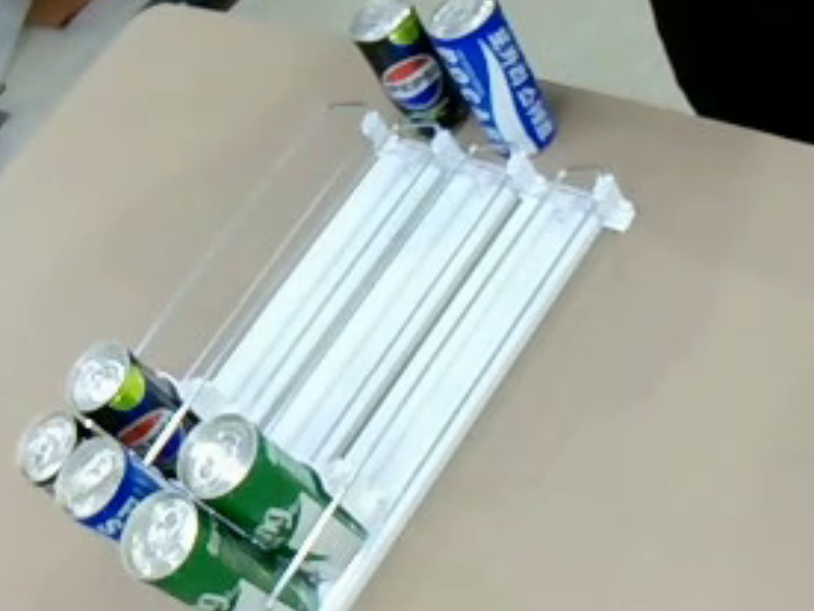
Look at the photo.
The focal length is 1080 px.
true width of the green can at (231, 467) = 5.0 cm
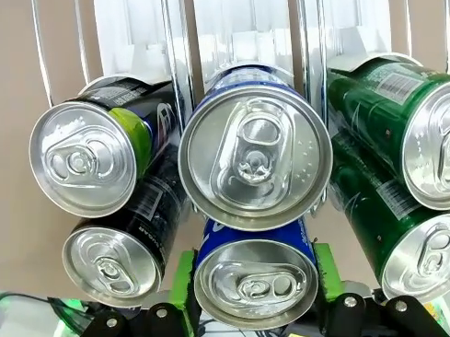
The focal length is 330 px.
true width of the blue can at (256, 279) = 4.6 cm
